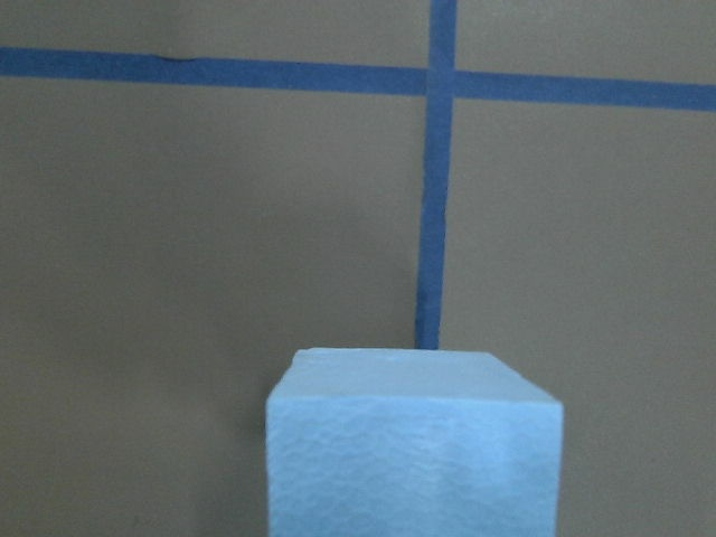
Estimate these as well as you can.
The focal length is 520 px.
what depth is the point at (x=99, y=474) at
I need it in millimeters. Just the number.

199

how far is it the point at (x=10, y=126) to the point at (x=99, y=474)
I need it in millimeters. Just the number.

133

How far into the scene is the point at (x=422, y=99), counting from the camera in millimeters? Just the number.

191

